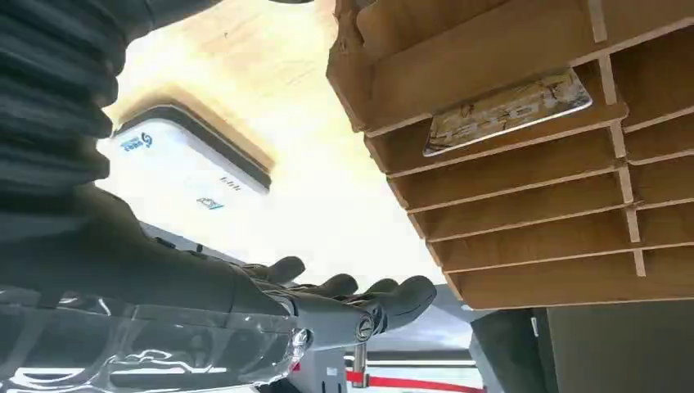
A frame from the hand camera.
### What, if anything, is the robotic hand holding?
Nothing visible

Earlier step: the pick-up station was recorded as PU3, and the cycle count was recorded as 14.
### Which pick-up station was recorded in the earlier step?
PU3

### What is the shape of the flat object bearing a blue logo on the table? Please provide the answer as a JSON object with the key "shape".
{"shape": "rounded rectangle"}

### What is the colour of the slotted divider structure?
Brown

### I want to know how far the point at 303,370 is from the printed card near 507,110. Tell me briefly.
approx 1.487 metres

